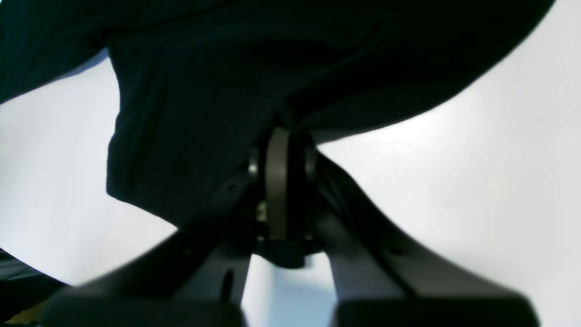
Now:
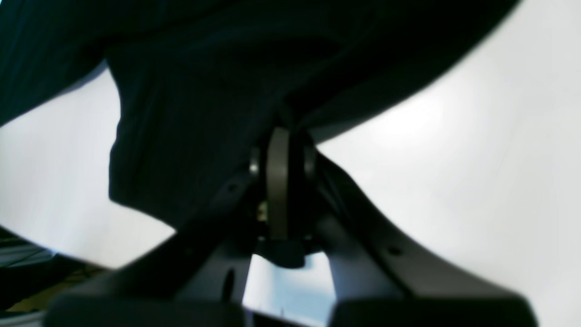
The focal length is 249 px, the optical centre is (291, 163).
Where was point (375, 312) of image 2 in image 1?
on the gripper
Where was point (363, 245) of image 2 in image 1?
on the gripper
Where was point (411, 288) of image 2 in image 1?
on the gripper
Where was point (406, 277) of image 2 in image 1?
on the gripper
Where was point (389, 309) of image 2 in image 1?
on the gripper
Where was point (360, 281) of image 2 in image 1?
on the gripper
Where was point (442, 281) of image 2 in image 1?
on the gripper
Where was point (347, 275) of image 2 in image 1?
on the gripper
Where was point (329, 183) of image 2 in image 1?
on the gripper
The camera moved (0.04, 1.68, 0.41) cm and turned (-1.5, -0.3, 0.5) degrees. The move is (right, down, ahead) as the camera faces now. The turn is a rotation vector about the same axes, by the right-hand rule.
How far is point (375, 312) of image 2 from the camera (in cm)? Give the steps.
Match in image 1: it moves with the camera, so can't triangulate
Estimated depth: about 3.7 cm
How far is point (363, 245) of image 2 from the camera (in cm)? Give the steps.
Match in image 1: it moves with the camera, so can't triangulate
Estimated depth: about 6.0 cm
